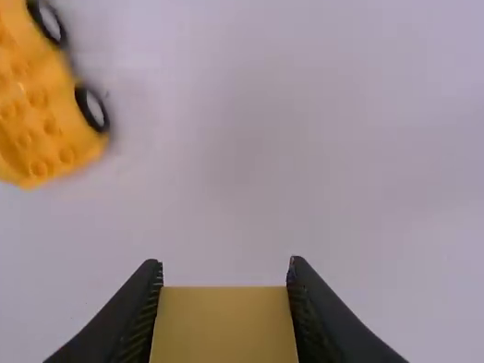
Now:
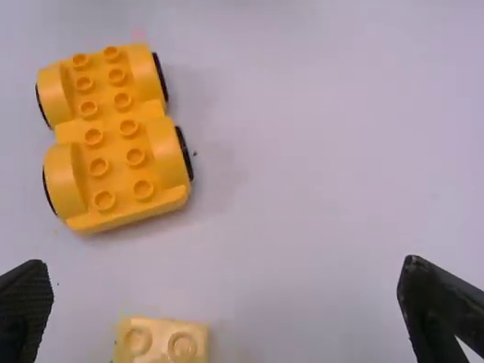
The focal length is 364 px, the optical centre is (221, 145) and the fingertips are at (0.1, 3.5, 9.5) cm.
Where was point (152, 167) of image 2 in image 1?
[68, 133]
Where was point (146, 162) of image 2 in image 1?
[60, 130]
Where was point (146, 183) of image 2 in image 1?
[67, 149]
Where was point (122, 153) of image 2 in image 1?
[39, 123]
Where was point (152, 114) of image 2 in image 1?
[53, 77]
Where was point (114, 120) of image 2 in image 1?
[20, 88]
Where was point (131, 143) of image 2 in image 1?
[43, 112]
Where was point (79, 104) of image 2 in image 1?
out of view
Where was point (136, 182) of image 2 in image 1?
[58, 150]
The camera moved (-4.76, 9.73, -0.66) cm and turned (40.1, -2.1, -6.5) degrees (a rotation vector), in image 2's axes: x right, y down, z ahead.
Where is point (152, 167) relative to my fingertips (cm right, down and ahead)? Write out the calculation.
Match in image 1: (68, 133)
Lens distortion: small
Corrected for the turn = (68, 133) rotated by (-40.1, 2.1, 6.5) degrees = (34, 404)
Shift in y = 404 - 167 = 237 px
Pixels from centre = 404 - 145 = 259 px
Depth = (focal length · move down - pixels from centre · move ahead) / shift = (364 · 9.73 - 259 · (-0.66)) / 237 = (3541.72 - (-170.94)) / 237 = 3712.66 / 237 = 15.7 cm
Right of the camera = (x - centre x) · depth / focal length = (152 - 221) · 15.7 / 364 = -3.0 cm
Down from the camera = (y - centre y) · depth / focal length = (167 - 145) · 15.7 / 364 = 0.9 cm
Offset = (right, down, depth) - fingertips = (-3.0, 0.9, 15.7) - (0.1, 3.5, 9.5) = (-3.1, -2.6, 6.2) cm
Between the fingers? no
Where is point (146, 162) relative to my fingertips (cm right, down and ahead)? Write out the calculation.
Match in image 1: (60, 130)
Lens distortion: small
Corrected for the turn = (60, 130) rotated by (-40.1, 2.1, 6.5) degrees = (27, 398)
Shift in y = 398 - 162 = 236 px
Pixels from centre = 398 - 145 = 253 px
Depth = (focal length · move down - pixels from centre · move ahead) / shift = (364 · 9.73 - 253 · (-0.66)) / 236 = (3541.72 - (-166.98)) / 236 = 3708.7 / 236 = 15.7 cm
Right of the camera = (x - centre x) · depth / focal length = (146 - 221) · 15.7 / 364 = -3.2 cm
Down from the camera = (y - centre y) · depth / focal length = (162 - 145) · 15.7 / 364 = 0.7 cm
Offset = (right, down, depth) - fingertips = (-3.2, 0.7, 15.7) - (0.1, 3.5, 9.5) = (-3.3, -2.8, 6.2) cm
Between the fingers? no
